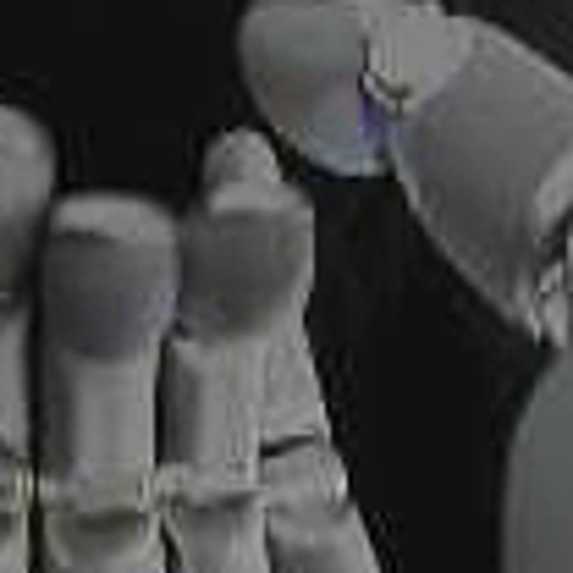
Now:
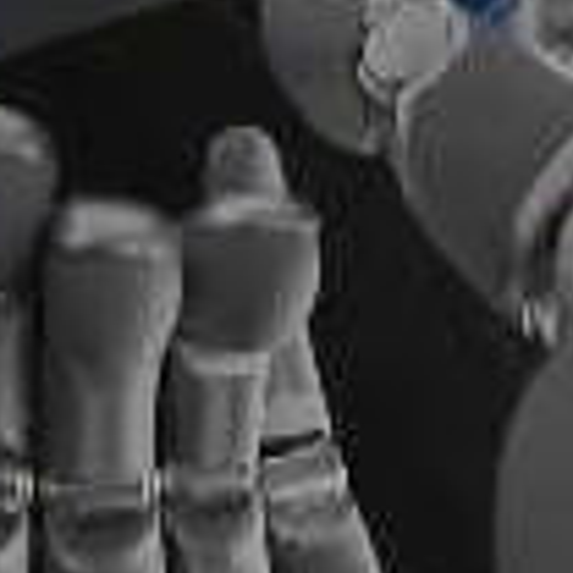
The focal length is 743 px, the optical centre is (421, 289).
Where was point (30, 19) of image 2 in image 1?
out of view
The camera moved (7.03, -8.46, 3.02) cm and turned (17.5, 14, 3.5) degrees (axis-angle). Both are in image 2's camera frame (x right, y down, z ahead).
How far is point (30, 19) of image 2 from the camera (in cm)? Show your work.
Match in image 1: out of view, so can't triangulate
Estimated depth ≈ 45.2 cm
